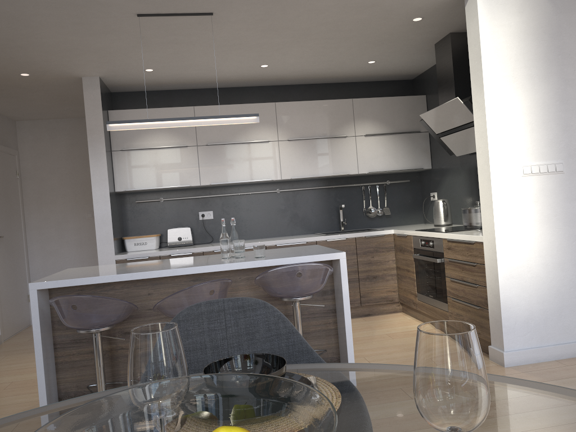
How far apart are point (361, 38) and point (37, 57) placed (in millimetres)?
2598

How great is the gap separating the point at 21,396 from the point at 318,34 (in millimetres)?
3442

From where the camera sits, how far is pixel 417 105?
536 cm

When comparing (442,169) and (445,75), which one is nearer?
(445,75)

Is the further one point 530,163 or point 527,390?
point 530,163

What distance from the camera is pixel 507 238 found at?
326cm

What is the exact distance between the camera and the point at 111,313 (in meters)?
2.69

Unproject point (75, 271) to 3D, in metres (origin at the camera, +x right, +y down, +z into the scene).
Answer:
(-1.39, 0.37, 3.26)

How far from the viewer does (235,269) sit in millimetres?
3177

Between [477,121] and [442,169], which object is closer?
[477,121]

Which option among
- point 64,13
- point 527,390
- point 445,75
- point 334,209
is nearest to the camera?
point 527,390

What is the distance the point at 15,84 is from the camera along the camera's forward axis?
4.61 metres

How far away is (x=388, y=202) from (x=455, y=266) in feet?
6.27

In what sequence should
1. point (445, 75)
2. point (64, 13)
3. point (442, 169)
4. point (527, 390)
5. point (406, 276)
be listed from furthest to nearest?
point (442, 169) → point (406, 276) → point (445, 75) → point (64, 13) → point (527, 390)

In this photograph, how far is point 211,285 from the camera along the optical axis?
2.75 m

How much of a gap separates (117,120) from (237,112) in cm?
118

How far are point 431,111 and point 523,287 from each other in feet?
5.97

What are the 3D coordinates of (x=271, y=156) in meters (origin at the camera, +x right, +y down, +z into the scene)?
(-0.17, -0.61, 5.11)

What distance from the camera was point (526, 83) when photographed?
3.28 meters

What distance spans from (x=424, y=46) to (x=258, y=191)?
2.18m

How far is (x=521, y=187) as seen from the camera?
10.7 feet

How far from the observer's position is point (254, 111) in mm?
5082

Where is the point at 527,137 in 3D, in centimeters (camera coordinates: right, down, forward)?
(158, -52, 329)
